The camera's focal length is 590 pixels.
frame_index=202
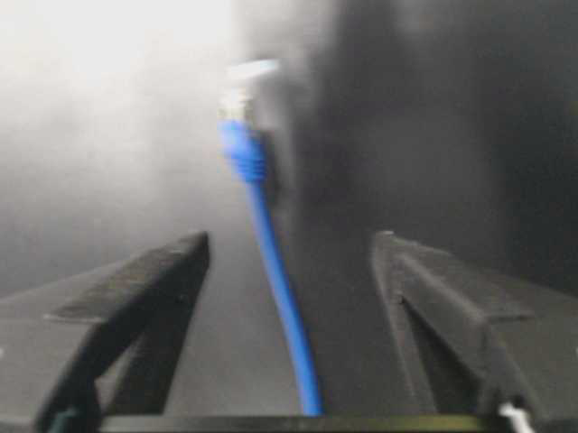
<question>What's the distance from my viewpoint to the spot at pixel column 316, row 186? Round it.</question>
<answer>About 23 cm.</answer>
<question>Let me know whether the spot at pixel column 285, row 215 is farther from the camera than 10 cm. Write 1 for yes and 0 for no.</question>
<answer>1</answer>
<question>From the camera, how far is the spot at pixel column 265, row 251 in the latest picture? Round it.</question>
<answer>About 23 cm.</answer>
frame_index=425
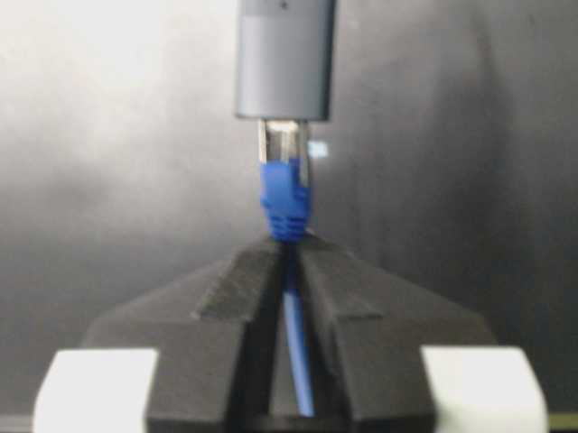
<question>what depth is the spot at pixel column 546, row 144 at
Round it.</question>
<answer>About 21 cm.</answer>
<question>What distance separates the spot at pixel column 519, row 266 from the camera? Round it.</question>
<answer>About 20 cm.</answer>
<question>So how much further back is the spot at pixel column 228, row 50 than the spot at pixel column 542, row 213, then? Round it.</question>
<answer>About 3 cm.</answer>
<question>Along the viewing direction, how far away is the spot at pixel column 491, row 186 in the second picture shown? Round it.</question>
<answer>About 21 cm.</answer>
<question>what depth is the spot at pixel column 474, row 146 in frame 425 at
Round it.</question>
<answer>About 21 cm.</answer>
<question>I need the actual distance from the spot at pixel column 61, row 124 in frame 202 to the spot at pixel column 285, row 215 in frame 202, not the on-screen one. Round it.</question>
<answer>About 11 cm.</answer>
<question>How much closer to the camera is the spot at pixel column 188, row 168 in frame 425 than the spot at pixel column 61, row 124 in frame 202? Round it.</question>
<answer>4 cm.</answer>
